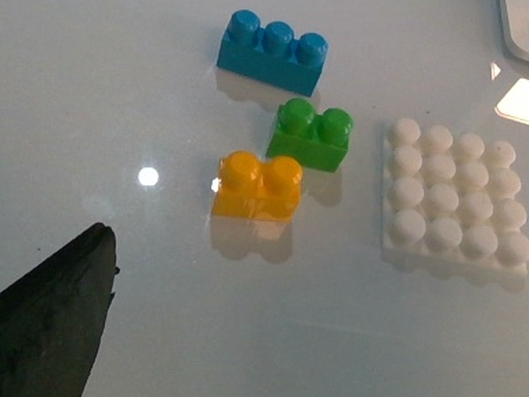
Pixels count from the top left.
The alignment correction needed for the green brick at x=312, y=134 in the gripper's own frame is 0.01 metres right and 0.16 metres down.
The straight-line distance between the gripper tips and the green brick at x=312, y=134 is 0.35 metres.
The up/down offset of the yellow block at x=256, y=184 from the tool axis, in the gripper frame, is 0.17 metres down.
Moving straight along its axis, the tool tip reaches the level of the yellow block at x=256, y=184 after 0.25 metres.
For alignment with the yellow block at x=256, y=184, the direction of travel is left.
